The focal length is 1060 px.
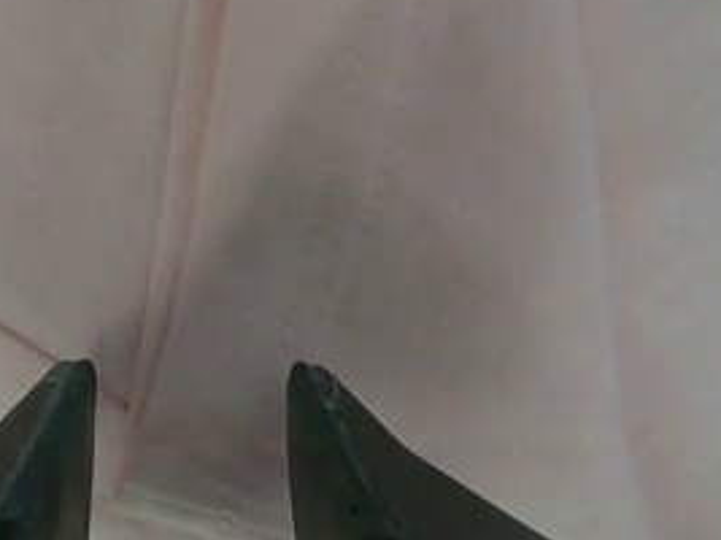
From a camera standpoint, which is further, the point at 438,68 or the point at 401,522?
the point at 438,68

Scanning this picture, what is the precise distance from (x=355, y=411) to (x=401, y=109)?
0.050 metres

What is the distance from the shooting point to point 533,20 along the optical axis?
0.511 feet

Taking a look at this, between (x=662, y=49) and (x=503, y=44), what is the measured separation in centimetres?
2.4

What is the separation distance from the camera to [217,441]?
0.159 metres

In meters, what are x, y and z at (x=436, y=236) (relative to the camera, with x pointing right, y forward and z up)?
(0.011, 0.160, 0.005)

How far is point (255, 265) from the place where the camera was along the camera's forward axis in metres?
0.155

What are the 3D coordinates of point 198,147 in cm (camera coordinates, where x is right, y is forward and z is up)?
(-2.3, 15.0, 1.8)

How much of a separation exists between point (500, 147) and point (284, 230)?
34 millimetres

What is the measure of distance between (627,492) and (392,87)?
0.073m

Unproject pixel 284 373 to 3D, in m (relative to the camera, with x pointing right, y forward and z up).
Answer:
(-0.012, 0.158, -0.015)

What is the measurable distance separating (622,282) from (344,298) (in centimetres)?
4.2

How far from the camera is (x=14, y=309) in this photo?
148mm

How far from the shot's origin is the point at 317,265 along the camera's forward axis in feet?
0.514

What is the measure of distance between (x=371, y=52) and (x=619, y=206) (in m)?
0.044

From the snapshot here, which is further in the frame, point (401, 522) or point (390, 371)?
point (390, 371)

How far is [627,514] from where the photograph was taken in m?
0.173

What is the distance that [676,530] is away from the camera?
0.176 m

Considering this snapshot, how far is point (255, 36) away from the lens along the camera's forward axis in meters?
0.149

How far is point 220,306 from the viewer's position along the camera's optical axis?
155mm
